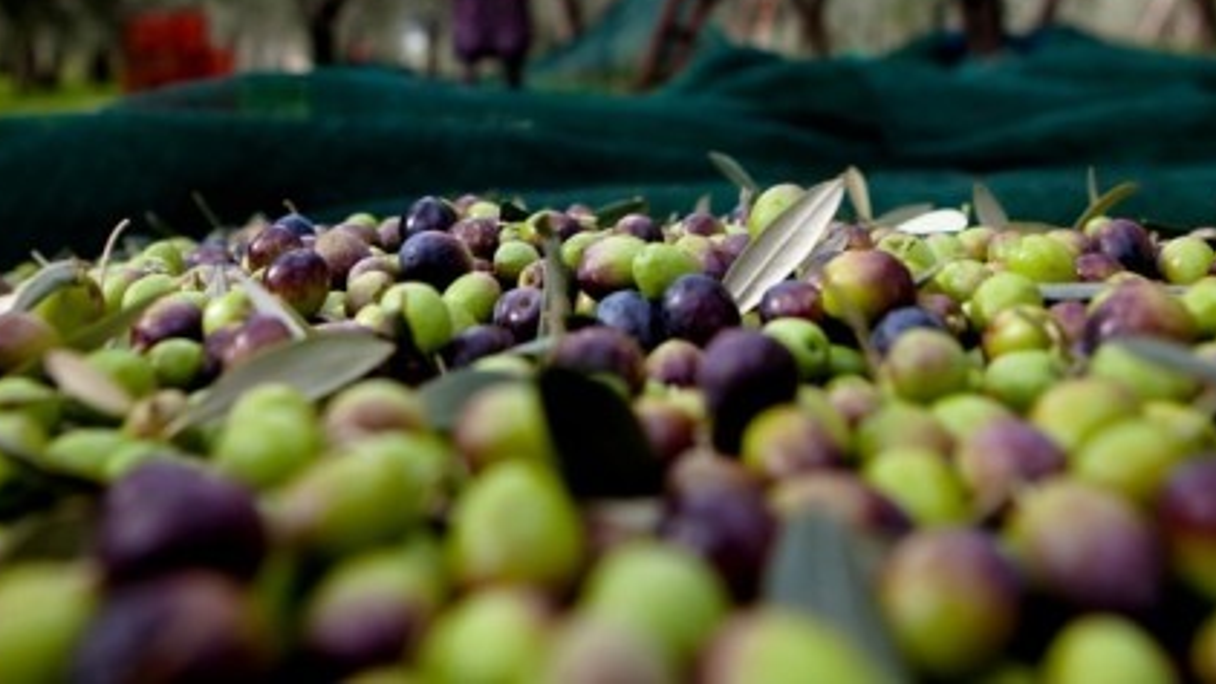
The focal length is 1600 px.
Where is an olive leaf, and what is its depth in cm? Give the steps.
Pixel: (290, 370)
Edges: (174, 422), (388, 342)
Apparent size = √((388 − 174)² + (422 − 342)²) = 228 px
True size ≈ 3.5 cm
Distance = focal length × true size ÷ apparent size = 1600 × 3.5 ÷ 228 = 24.6 cm
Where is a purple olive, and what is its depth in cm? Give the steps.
Pixel: (177, 523)
Edges: (99, 523), (261, 526)
Apparent size = √((261 − 99)² + (526 − 523)²) = 162 px
True size ≈ 2.1 cm
Distance = focal length × true size ÷ apparent size = 1600 × 2.1 ÷ 162 = 20.7 cm
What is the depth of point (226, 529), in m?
0.21
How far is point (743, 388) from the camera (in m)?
0.24
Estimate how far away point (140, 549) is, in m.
0.21
